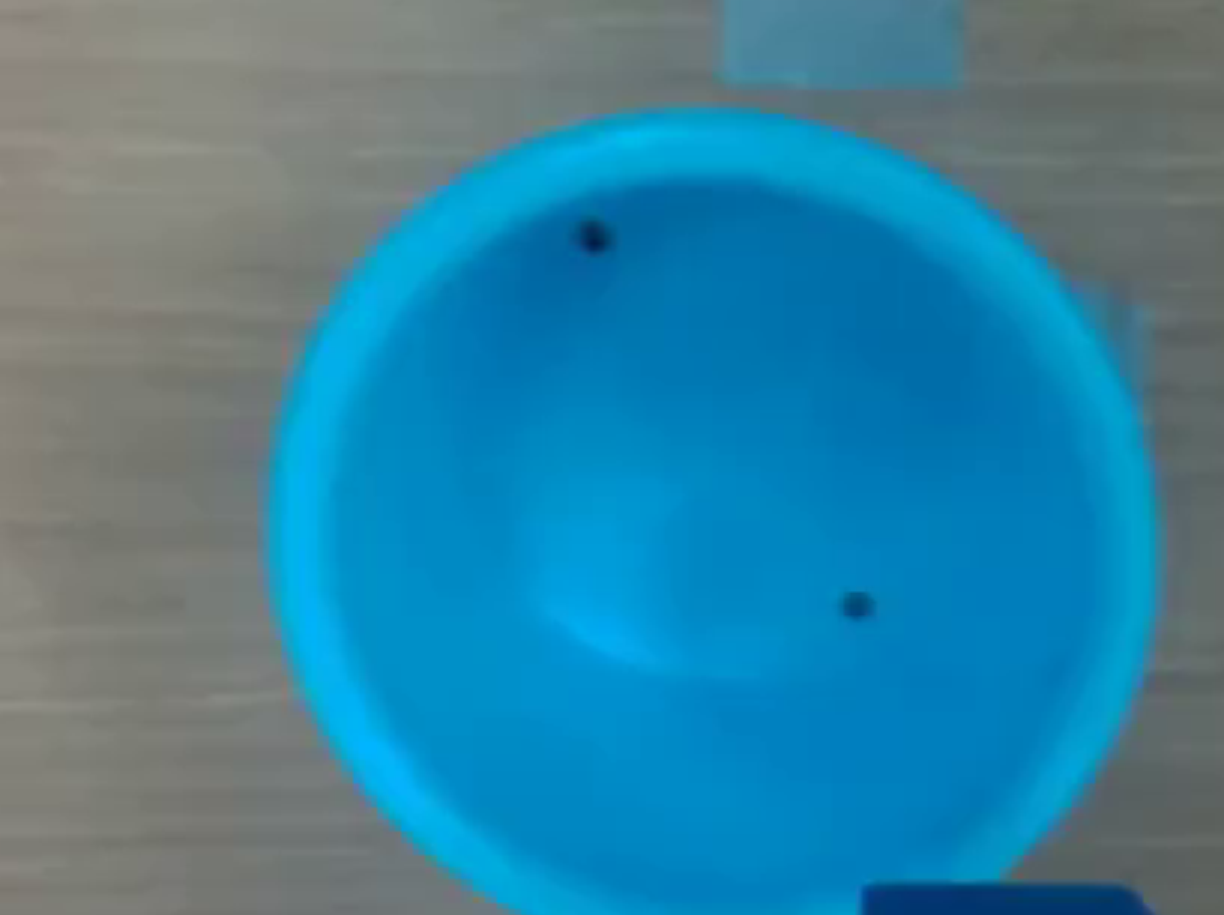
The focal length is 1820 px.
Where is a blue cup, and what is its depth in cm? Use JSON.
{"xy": [713, 518], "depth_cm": 27.3}
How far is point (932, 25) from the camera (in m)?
0.255
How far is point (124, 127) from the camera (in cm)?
26.9
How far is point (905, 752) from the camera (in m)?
0.238
